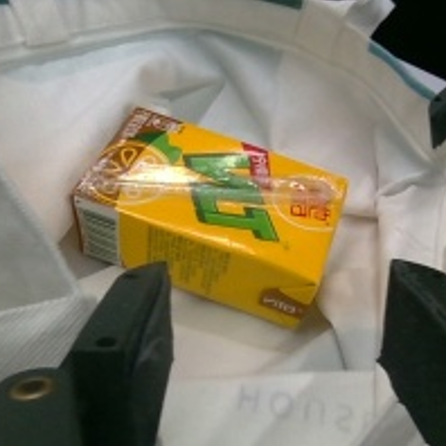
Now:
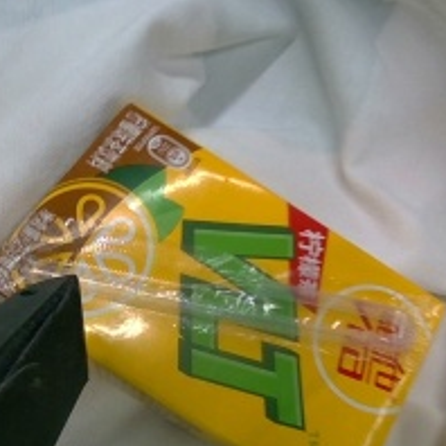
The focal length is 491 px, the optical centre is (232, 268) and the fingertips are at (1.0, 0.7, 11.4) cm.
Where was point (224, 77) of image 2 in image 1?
[185, 111]
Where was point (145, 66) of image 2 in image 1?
[141, 91]
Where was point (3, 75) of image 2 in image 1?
[60, 100]
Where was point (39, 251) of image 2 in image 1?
[104, 175]
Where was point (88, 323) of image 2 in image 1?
[141, 206]
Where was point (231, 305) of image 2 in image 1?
[220, 190]
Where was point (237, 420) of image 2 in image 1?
[238, 241]
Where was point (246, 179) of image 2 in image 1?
[213, 133]
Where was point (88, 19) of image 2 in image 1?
[101, 74]
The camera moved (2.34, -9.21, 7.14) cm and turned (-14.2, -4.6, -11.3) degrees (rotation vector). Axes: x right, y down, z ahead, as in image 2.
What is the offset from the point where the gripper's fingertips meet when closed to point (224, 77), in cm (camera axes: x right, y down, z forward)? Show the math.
In image 1: (185, 111)
Lens distortion: small
Corrected for the turn = (185, 111) rotated by (14.2, 4.6, 11.3) degrees = (270, -40)
Parallax in y = -40 − 77 = -117 px
Pixels from centre = -40 − 268 = -308 px
Depth = (focal length × move down − pixels from centre × move ahead) ÷ parallax = (491 × (-9.21) − (-308) × 7.14) ÷ (-117) = (-4522.11 − (-2199.12)) ÷ (-117) = -2322.99 ÷ (-117) = 19.9 cm
Right of the camera = (x − centre x) × depth ÷ focal length = (224 − 232) × 19.9 ÷ 491 = -0.3 cm
Down from the camera = (y − centre y) × depth ÷ focal length = (77 − 268) × 19.9 ÷ 491 = -7.7 cm
From the fingertips = (right, down, depth) − fingertips = (-0.3, -7.7, 19.9) − (1.0, 0.7, 11.4) = (-1.3, -8.4, 8.5) cm
If I closed now, would that point be between the fingertips? no
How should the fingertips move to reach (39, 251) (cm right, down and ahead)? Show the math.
In image 1: (104, 175)
Lens distortion: small
Corrected for the turn = (104, 175) rotated by (14.2, 4.6, 11.3) degrees = (170, 21)
Parallax in y = 21 − 251 = -230 px
Pixels from centre = 21 − 268 = -247 px
Depth = (focal length × move down − pixels from centre × move ahead) ÷ parallax = (491 × (-9.21) − (-247) × 7.14) ÷ (-230) = (-4522.11 − (-1763.58)) ÷ (-230) = -2758.53 ÷ (-230) = 12.0 cm
Right of the camera = (x − centre x) × depth ÷ focal length = (39 − 232) × 12.0 ÷ 491 = -4.7 cm
Down from the camera = (y − centre y) × depth ÷ focal length = (251 − 268) × 12.0 ÷ 491 = -0.4 cm
From the fingertips = (right, down, depth) − fingertips = (-4.7, -0.4, 12.0) − (1.0, 0.7, 11.4) = (-5.7, -1.1, 0.6) cm
If I closed now, would that point be between the fingertips? no
